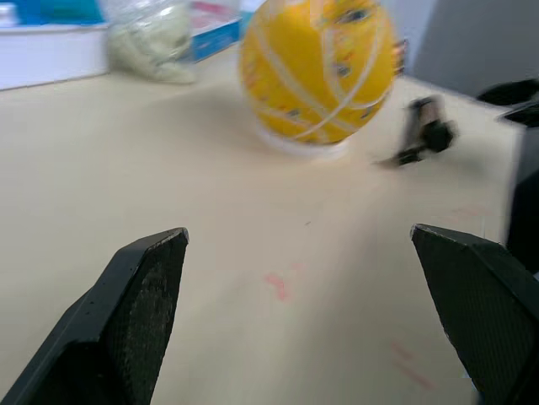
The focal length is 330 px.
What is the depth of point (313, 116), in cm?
32.3
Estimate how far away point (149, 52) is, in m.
0.466
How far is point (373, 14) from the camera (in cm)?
28.6
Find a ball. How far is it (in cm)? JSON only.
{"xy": [317, 58], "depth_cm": 28.2}
